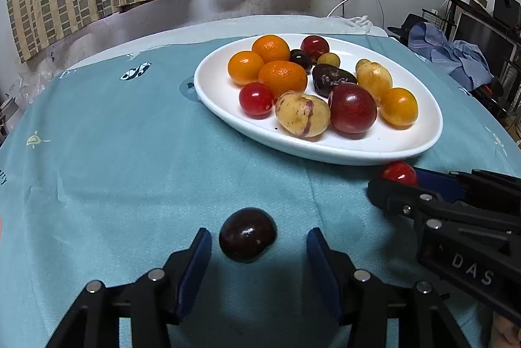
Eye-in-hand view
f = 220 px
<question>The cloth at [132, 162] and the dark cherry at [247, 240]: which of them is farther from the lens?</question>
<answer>cloth</answer>
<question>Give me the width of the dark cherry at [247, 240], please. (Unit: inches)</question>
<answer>1.2</answer>
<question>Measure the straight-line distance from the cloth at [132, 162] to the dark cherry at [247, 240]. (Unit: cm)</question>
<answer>11.8</answer>
